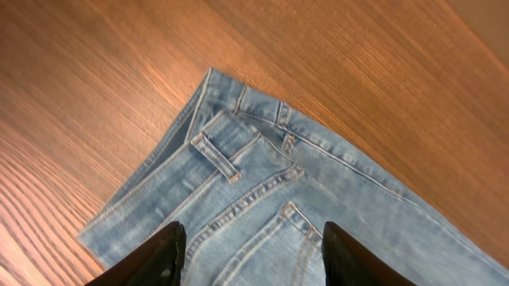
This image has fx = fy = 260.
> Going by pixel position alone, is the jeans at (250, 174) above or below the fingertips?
above
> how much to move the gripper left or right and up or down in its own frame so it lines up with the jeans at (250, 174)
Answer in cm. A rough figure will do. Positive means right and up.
[-1, -7]
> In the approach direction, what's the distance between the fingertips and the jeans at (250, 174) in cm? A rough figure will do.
16
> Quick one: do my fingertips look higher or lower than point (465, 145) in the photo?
lower
